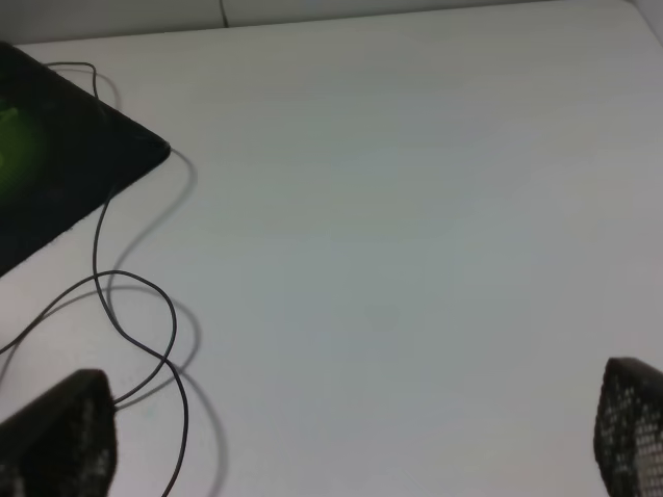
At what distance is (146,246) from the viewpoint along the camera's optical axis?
0.483 m

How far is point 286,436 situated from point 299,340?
0.066m

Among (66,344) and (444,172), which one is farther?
(444,172)

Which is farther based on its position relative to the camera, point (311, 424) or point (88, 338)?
point (88, 338)

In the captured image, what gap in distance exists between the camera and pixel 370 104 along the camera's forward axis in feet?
1.920

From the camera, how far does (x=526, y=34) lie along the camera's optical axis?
64.7cm

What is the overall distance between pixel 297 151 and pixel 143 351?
0.715ft

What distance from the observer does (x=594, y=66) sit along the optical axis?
1.998 ft

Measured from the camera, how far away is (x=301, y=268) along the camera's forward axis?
0.464 m

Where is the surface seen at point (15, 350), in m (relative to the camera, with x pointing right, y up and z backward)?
(-0.211, -0.069, -0.428)

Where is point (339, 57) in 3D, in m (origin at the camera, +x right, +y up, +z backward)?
(0.008, 0.190, -0.634)

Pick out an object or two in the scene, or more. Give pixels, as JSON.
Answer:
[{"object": "cable", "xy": [144, 312]}]

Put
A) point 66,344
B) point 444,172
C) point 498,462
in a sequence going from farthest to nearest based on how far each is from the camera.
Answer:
point 444,172
point 66,344
point 498,462

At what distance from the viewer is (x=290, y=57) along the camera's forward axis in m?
0.637

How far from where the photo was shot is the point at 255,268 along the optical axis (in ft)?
1.527

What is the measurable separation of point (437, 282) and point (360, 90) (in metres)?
0.232

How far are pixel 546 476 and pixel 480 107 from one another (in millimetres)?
335

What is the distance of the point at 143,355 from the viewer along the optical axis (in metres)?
0.422
